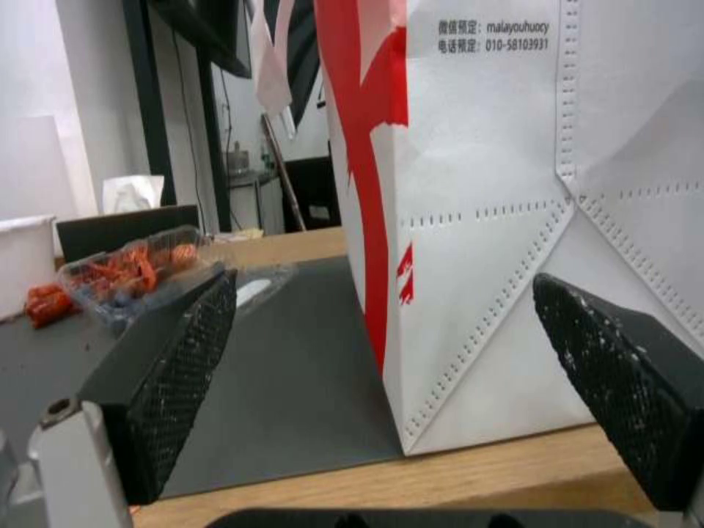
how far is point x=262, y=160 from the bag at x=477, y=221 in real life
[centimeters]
I'd say 258.2 cm.
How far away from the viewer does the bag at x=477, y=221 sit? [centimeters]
16.5 cm from the camera.
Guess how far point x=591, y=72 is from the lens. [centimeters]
16.0 cm, roughly.
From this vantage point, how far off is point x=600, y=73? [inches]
Roughly 6.3 in from the viewpoint.
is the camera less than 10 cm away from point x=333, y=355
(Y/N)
N
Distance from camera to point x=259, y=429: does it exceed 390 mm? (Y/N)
N
